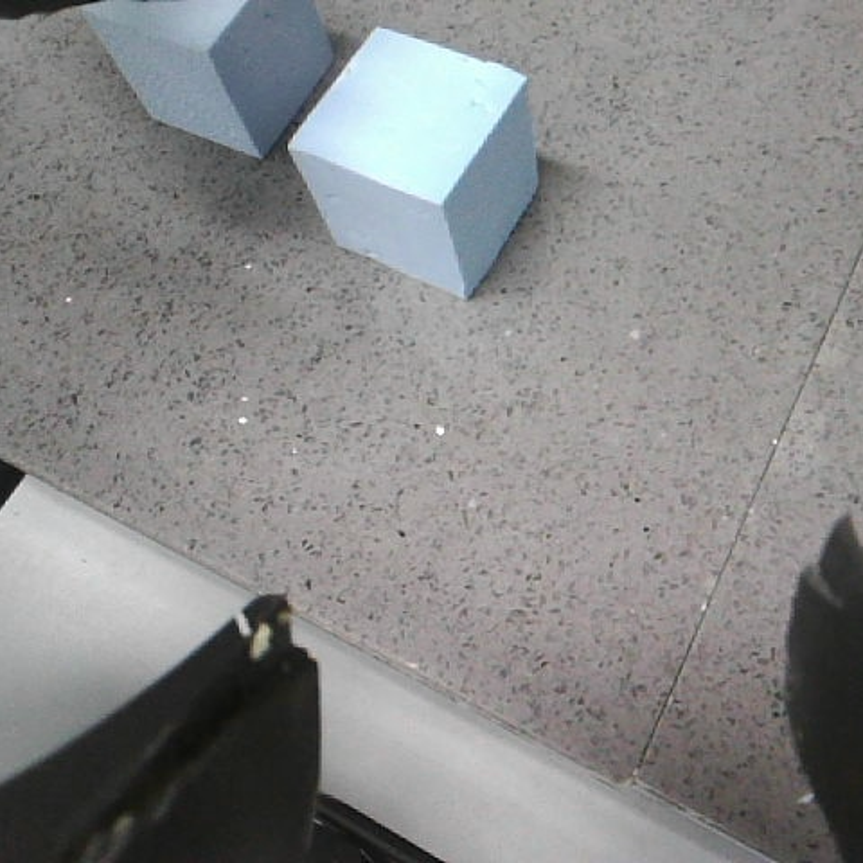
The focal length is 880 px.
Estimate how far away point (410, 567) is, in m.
0.298
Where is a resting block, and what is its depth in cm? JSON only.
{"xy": [414, 153], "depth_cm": 29.4}
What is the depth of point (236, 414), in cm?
32.7
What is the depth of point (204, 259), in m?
0.357
